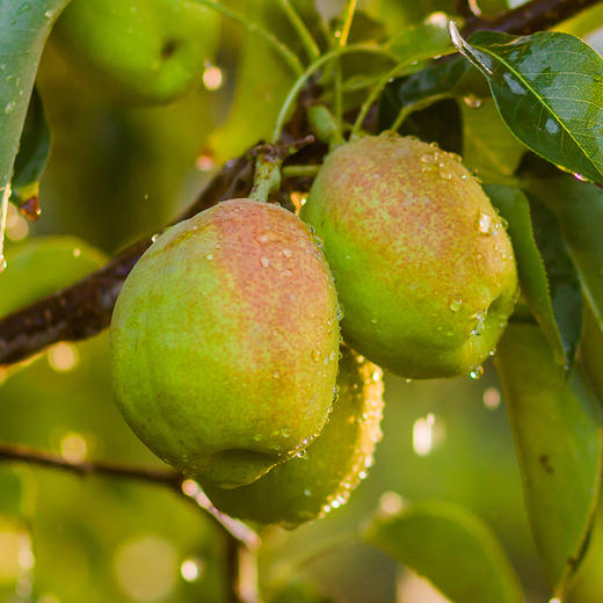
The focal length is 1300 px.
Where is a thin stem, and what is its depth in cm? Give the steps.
Location: (315, 68)
Opposite edges: (271, 138), (369, 44)
Size in the image = √((369 − 271)² + (138 − 44)²) = 136 px
Physical size ≈ 3.7 cm
Distance from the camera = focal length × physical size / size in the image = 1300 × 3.7 / 136 = 35.4 cm
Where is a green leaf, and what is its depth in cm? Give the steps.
Location: (529, 261)
Opposite edges: (503, 187), (561, 363)
Size in the image = √((561 − 503)² + (363 − 187)²) = 185 px
Physical size ≈ 4.8 cm
Distance from the camera = focal length × physical size / size in the image = 1300 × 4.8 / 185 = 33.7 cm
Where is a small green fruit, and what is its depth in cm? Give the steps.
Location: (227, 341)
Opposite edges: (209, 478), (248, 200)
Size in the image = √((248 − 209)² + (478 − 200)²) = 281 px
Physical size ≈ 6.4 cm
Distance from the camera = focal length × physical size / size in the image = 1300 × 6.4 / 281 = 29.6 cm
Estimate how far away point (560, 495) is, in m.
0.379
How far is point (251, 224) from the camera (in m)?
0.305
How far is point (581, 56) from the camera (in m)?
0.313
